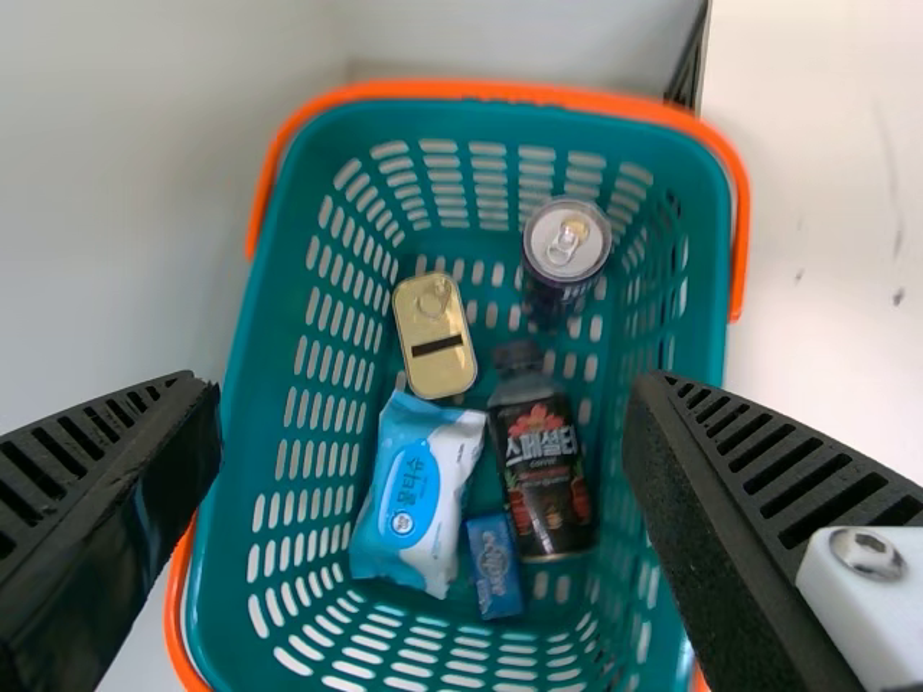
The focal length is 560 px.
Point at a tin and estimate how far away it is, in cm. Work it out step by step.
Location: (434, 336)
Opposite edges: (420, 276), (447, 398)
Span in the image = sqrt((447 - 420)^2 + (398 - 276)^2) = 125 px
Actual span: about 10.3 cm
Depth = focal length * actual span / span in the image = 560 * 10.3 / 125 = 46.1 cm
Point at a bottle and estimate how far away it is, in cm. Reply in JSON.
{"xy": [541, 462], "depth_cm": 41.0}
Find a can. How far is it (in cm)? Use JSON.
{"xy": [566, 242], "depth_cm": 35.1}
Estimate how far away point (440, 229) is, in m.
0.500
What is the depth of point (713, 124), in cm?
36.8
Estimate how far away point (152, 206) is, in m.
0.355
